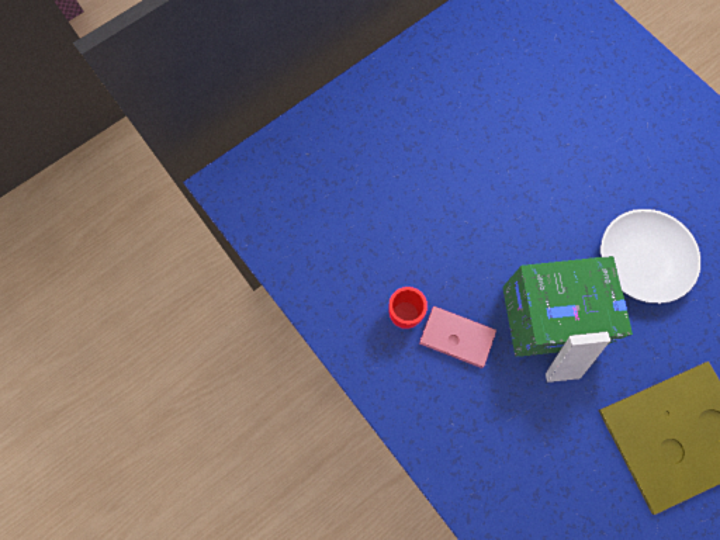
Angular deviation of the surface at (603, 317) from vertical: 90°
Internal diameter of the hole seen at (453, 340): 0.7 inches
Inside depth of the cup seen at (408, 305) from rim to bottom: 2.3 inches
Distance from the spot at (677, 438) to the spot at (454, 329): 13.4 inches
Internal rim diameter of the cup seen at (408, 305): 1.8 inches
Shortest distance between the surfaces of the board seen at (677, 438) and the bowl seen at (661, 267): 4.0 inches
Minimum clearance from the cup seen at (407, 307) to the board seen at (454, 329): 0.4 inches
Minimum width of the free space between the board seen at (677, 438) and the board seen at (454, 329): 6.8 inches
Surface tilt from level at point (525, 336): 90°
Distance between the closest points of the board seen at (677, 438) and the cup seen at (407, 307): 11.1 inches
